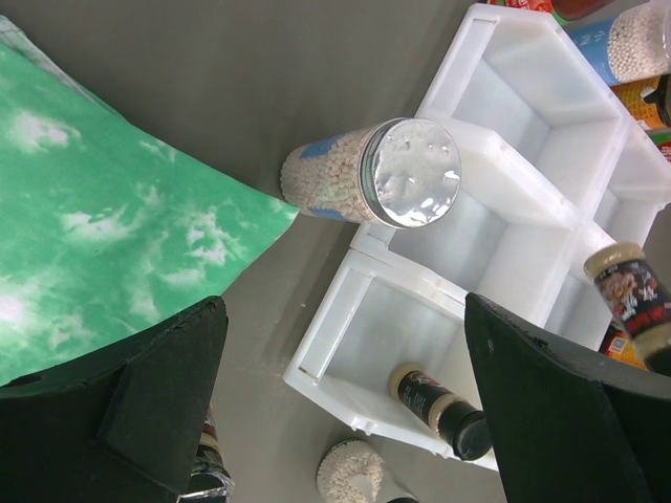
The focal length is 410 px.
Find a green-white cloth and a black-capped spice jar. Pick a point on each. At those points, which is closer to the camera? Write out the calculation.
Green-white cloth: pixel (124, 231), depth ≈ 26.4 cm
Black-capped spice jar: pixel (457, 423), depth ≈ 31.3 cm
Compare the depths: 26.4 < 31.3
Closer to the camera: green-white cloth
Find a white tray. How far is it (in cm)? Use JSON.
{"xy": [567, 180], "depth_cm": 40.2}
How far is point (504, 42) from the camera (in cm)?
36.7
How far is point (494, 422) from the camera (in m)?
0.119
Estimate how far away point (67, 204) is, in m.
0.246
